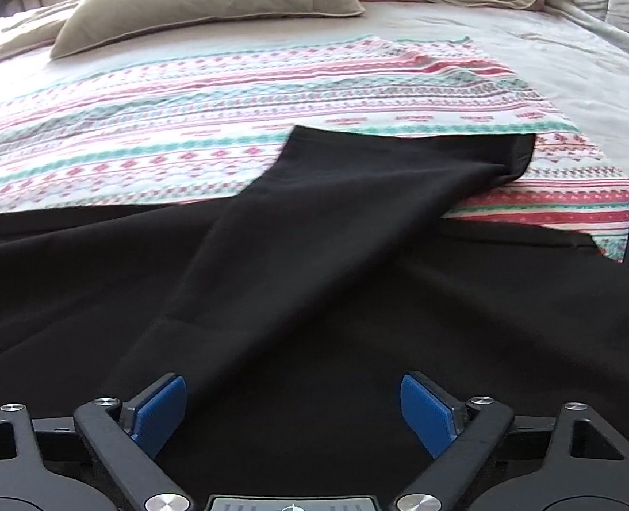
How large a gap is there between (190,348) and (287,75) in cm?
39.9

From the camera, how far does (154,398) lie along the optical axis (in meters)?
0.10

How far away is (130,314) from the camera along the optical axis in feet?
0.74

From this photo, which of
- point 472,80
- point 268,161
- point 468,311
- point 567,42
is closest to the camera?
point 468,311

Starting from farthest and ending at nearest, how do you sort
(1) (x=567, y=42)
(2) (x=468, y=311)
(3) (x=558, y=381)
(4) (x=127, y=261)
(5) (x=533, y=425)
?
(1) (x=567, y=42) > (4) (x=127, y=261) > (2) (x=468, y=311) > (3) (x=558, y=381) > (5) (x=533, y=425)

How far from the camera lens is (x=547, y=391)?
0.18m

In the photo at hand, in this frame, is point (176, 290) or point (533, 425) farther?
point (176, 290)

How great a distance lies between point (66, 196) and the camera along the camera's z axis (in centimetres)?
32.3

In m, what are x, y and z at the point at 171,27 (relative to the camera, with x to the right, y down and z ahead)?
(-0.280, -0.461, 0.741)

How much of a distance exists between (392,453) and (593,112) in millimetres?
502

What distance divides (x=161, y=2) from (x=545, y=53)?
723mm

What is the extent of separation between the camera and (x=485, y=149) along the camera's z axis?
335 millimetres

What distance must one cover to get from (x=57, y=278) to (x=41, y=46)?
0.98m

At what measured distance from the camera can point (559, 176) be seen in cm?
33.9

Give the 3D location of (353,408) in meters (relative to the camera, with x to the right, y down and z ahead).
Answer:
(0.018, 0.068, 0.183)

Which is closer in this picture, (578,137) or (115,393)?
(115,393)

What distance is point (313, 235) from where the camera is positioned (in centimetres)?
26.4

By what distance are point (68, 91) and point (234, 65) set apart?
0.852 ft

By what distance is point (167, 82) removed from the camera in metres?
0.51

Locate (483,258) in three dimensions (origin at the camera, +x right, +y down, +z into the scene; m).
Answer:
(0.103, 0.001, 0.248)

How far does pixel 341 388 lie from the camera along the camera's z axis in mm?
192

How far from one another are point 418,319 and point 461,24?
0.75 meters

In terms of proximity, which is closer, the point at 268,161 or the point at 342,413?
the point at 342,413
